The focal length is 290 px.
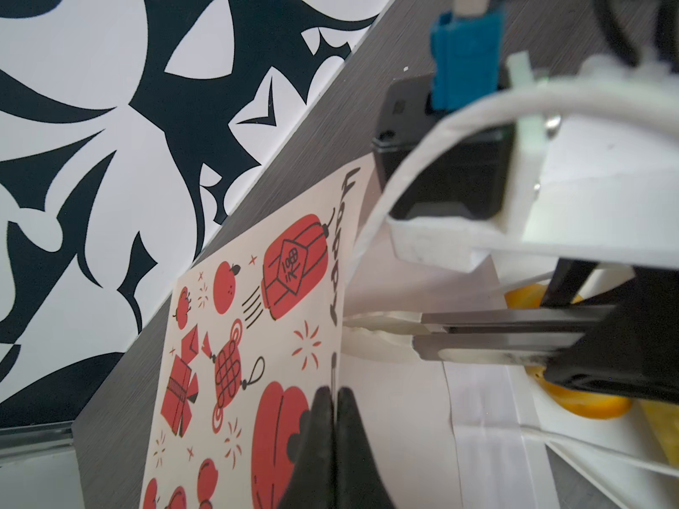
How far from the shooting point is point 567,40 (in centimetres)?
30.8

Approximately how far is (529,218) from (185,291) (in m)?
0.237

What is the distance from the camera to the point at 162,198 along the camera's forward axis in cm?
40.1

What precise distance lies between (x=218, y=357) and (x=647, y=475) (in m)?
0.286

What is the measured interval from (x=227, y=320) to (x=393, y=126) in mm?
153

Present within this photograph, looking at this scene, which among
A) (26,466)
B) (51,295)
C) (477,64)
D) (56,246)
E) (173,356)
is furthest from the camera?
(26,466)

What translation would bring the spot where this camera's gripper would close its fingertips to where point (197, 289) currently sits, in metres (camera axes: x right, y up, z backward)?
(-0.108, 0.022, -0.125)

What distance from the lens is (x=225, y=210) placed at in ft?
1.565

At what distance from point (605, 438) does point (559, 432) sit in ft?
0.086

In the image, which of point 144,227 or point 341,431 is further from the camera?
point 144,227

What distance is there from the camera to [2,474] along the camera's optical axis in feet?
1.335

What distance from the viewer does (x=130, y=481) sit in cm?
36.9

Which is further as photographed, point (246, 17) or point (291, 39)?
point (291, 39)

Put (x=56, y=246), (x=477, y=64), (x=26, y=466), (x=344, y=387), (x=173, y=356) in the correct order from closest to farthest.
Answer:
(x=477, y=64), (x=344, y=387), (x=173, y=356), (x=56, y=246), (x=26, y=466)

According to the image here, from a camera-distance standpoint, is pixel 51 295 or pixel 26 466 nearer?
pixel 51 295

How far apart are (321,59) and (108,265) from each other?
17.20 inches

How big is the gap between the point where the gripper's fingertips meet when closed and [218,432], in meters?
0.086

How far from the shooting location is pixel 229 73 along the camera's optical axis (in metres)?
0.377

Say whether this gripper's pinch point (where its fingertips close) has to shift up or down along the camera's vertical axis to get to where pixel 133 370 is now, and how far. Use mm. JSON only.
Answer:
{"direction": "down", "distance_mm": 117}

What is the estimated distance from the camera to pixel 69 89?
0.934 ft

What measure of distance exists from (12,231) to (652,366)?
0.514 m

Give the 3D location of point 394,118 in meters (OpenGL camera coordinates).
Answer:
(0.017, 0.039, -0.087)

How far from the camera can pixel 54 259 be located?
1.159ft

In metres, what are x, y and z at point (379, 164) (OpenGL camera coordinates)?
(0.012, 0.025, -0.085)

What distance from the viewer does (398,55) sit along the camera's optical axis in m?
0.404

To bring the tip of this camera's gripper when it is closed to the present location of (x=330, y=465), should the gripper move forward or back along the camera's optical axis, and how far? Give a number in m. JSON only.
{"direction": "back", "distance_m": 0.028}

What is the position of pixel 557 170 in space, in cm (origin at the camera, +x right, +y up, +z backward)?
(5.6, 2.0, -7.4)
